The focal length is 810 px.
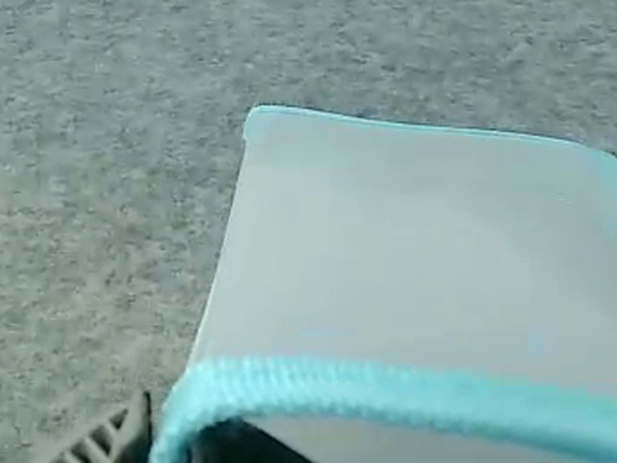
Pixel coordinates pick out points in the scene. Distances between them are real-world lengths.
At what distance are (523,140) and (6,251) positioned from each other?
180 millimetres

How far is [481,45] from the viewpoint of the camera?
1.099ft

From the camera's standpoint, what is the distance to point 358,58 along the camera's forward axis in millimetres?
329

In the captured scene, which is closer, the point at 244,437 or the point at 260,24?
the point at 244,437

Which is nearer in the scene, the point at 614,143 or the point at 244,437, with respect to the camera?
the point at 244,437

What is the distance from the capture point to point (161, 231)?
10.13 inches

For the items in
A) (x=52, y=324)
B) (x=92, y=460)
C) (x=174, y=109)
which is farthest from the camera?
(x=174, y=109)

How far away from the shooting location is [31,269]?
245 millimetres

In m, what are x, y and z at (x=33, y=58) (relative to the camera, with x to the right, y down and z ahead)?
(-0.109, -0.069, 0.318)

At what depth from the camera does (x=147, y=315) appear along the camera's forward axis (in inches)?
9.25

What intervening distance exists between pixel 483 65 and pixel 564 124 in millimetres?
43

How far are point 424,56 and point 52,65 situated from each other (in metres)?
0.147

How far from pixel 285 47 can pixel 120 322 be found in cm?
14.8

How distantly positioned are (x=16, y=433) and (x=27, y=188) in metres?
0.093

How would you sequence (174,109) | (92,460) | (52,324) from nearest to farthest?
1. (92,460)
2. (52,324)
3. (174,109)

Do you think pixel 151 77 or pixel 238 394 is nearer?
pixel 238 394

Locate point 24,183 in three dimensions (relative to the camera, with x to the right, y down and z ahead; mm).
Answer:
(-97, -17, 270)

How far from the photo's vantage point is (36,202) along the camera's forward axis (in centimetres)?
26.4

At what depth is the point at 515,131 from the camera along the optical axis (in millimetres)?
299

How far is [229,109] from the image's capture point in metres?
0.302

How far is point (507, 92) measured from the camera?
31.4 centimetres

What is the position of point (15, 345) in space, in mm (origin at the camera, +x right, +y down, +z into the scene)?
(-85, 33, 227)
